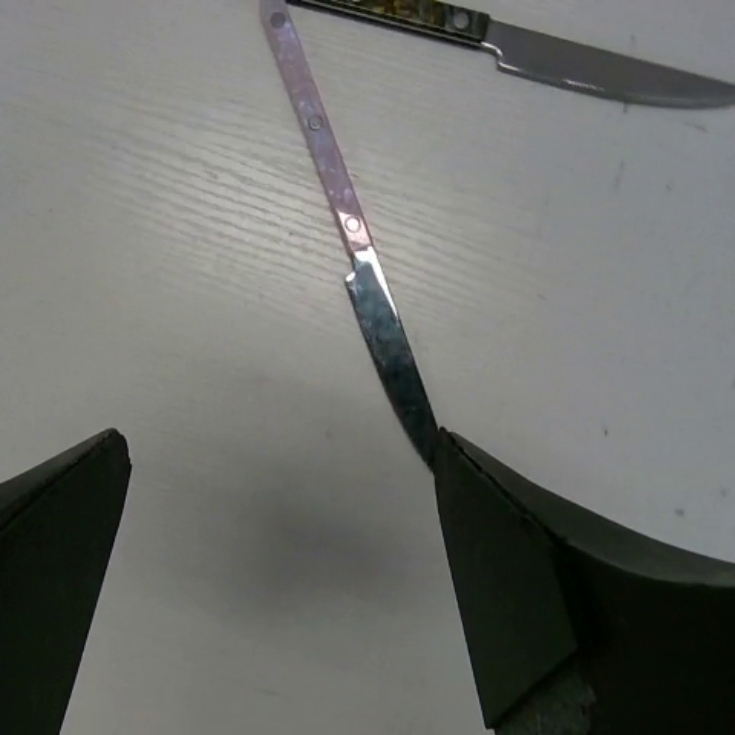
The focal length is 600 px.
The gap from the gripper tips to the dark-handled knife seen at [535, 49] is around 215 millimeters.
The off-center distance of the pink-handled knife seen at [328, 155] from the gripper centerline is 15 millimeters to the right.
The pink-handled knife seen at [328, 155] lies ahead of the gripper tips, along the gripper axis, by 156 millimeters.
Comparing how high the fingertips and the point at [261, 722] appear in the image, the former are higher.
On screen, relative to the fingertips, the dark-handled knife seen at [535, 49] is higher.
